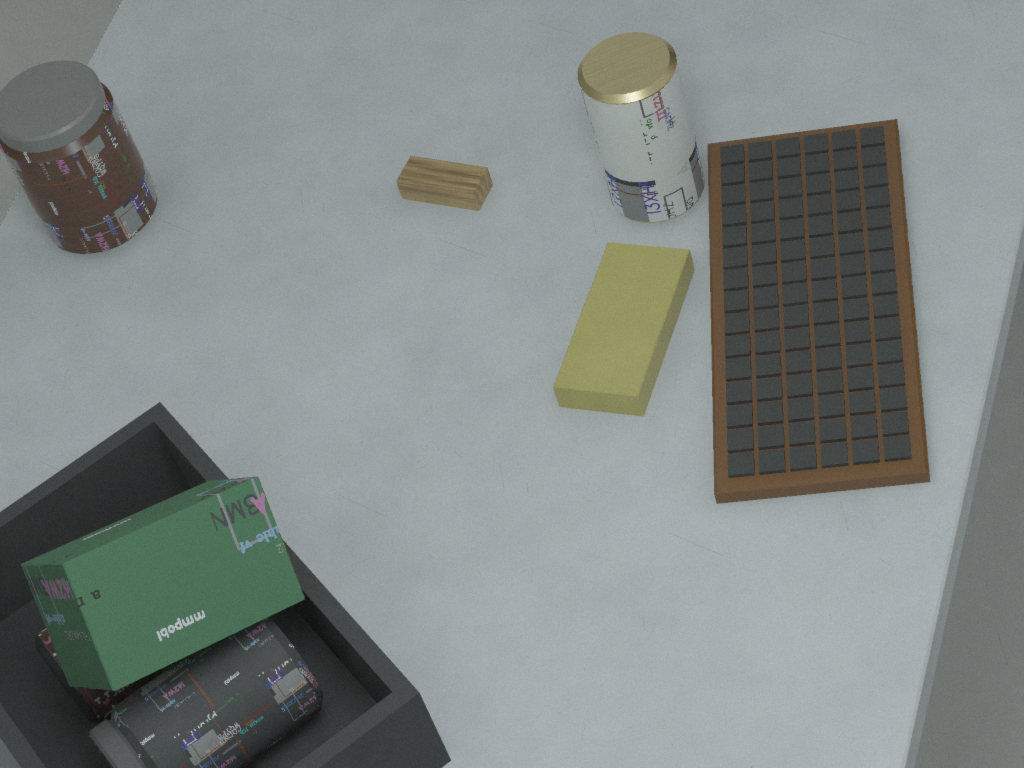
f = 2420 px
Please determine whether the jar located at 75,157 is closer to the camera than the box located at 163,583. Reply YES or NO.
NO
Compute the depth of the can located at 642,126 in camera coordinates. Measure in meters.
1.57 meters
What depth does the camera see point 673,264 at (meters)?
1.59 meters
